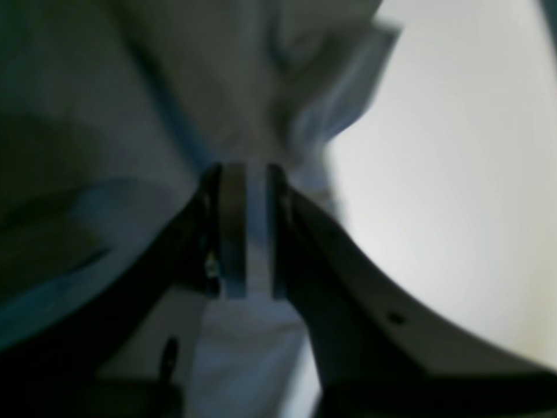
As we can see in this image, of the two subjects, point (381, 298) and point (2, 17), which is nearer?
point (381, 298)

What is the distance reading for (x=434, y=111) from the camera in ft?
0.874

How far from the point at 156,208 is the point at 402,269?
0.201 meters

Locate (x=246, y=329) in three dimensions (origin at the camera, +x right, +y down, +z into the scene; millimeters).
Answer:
(-17, 63, 164)

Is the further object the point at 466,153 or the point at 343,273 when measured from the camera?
the point at 466,153

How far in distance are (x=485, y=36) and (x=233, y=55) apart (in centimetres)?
28.1

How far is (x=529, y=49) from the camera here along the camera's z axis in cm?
38.6

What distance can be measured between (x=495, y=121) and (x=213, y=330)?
1.144 feet

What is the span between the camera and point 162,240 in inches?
3.00

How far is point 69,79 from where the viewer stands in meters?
0.108

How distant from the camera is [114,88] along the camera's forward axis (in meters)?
0.117

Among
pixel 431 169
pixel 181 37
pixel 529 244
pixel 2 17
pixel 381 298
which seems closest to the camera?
pixel 381 298

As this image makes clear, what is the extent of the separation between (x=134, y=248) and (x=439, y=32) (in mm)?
275

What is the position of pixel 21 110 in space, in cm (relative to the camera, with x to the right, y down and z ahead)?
(-8.7, -3.3, 10.0)

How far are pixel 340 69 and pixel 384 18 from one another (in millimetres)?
64

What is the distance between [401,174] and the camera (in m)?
0.245

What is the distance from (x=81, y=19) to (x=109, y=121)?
3.7cm

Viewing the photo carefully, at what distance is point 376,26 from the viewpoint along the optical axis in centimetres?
21.1

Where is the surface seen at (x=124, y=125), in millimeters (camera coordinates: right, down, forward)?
(-61, -33, 121)

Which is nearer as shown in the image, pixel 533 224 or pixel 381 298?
pixel 381 298

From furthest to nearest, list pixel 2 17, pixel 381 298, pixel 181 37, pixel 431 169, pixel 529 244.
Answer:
pixel 529 244 → pixel 431 169 → pixel 181 37 → pixel 2 17 → pixel 381 298

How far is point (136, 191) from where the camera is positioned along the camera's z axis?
0.413 feet

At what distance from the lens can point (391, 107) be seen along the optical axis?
23.0cm
